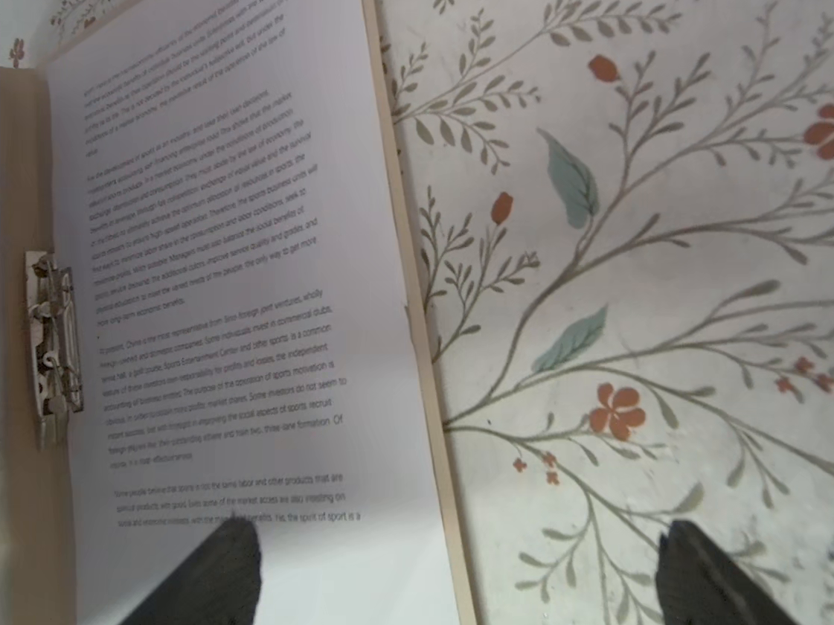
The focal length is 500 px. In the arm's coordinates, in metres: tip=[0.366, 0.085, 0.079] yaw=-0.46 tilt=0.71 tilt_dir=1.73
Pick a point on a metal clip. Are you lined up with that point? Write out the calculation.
Metal clip: at (50, 281)
Going straight down, the gripper lands at: (551, 460)
Offset right in the picture ≈ -0.267 m
Offset up in the picture ≈ 0.059 m
Picture right, in the arm's axes = (cos(yaw), sin(yaw)) = (cos(-0.46), sin(-0.46)) = (0.896, -0.444)
Picture up, in the arm's axes = (-sin(yaw), cos(yaw)) = (0.444, 0.896)
Move = offset right * picture right + offset up * picture up = -0.267 * (0.896, -0.444) + 0.059 * (0.444, 0.896) = (-0.213, 0.171) m
Goal = tip + move = (0.366, 0.085) + (-0.213, 0.171) = (0.153, 0.256) m
Distance to move = sqrt((-0.213)^2 + 0.171^2) = 0.273 m
Lined up (within 0.02 m)? 0.273 >= 0.02, so no
